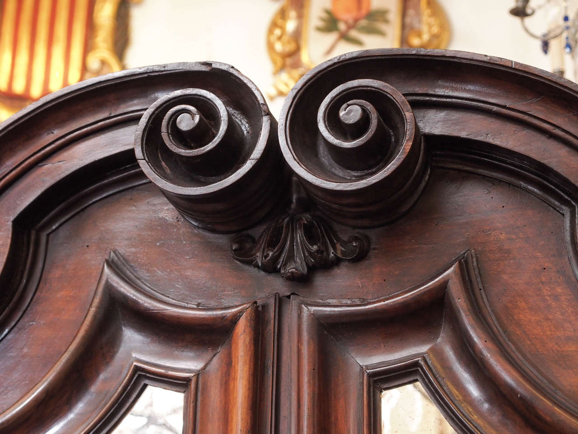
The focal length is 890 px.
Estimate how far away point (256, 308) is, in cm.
94.7
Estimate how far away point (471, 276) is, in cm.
91.4
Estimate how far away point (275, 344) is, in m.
0.942
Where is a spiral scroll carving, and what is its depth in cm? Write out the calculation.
Pixel: (213, 150)
Edges: (198, 64), (243, 227)
Span in pixels = √((243 − 198)² + (227 − 64)²) = 169 px
Physical span ≈ 18.0 cm
Distance from the camera = focal length × physical span ÷ span in pixels = 890 × 18.0 ÷ 169 = 94.8 cm
